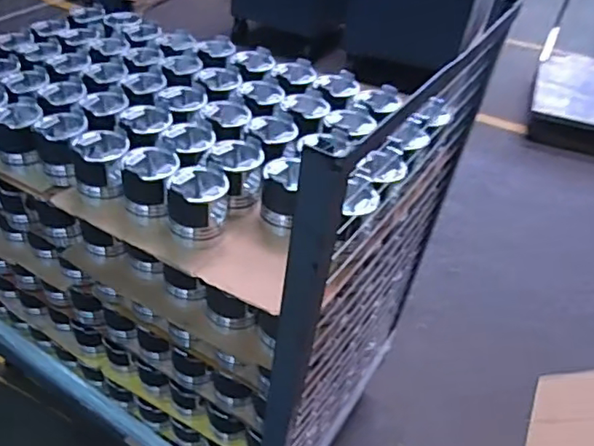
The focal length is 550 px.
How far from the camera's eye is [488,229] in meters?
2.430

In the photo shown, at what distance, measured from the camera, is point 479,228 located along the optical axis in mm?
2427

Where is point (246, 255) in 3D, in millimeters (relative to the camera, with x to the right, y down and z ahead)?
(-85, 56, 908)

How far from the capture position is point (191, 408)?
3.843ft

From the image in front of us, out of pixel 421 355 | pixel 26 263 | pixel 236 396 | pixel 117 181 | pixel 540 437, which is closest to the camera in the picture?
pixel 540 437

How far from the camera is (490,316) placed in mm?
2176

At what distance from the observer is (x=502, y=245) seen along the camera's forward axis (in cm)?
235.7

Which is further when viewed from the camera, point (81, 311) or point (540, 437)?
point (81, 311)

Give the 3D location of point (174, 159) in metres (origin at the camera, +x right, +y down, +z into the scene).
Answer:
(-0.211, -0.104, 0.943)

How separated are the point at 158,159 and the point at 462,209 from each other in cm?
180.5

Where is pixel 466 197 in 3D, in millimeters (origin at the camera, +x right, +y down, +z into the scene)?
(736, -96, 2580)

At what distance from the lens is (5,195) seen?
1052mm

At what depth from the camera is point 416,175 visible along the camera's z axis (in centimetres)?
103.8

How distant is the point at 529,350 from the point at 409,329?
44.2cm

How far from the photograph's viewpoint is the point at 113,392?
1285 mm

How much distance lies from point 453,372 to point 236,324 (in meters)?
1.432

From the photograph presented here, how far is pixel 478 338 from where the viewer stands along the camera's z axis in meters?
2.152

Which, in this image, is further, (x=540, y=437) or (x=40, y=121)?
(x=40, y=121)

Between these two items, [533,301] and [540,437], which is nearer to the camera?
[540,437]

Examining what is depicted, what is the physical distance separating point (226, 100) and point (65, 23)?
0.584 m

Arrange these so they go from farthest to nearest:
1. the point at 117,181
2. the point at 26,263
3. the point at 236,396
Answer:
1. the point at 26,263
2. the point at 236,396
3. the point at 117,181

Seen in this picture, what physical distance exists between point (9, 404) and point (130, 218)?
1.115 metres

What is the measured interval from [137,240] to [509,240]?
1.869 m
